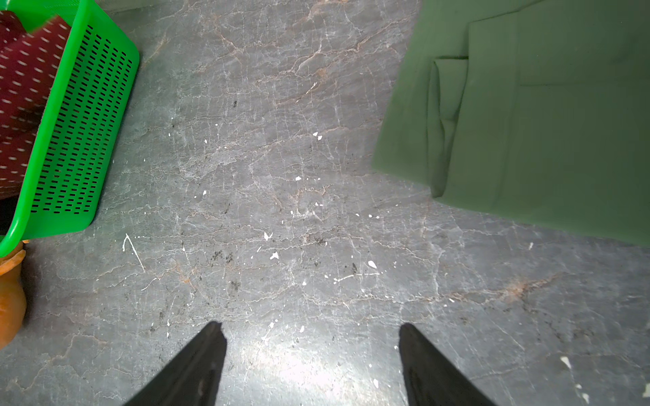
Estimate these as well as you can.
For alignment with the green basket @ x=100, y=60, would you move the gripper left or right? left
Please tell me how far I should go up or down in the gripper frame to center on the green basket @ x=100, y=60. 11.4 centimeters up
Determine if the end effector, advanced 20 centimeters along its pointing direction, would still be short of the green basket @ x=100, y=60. yes
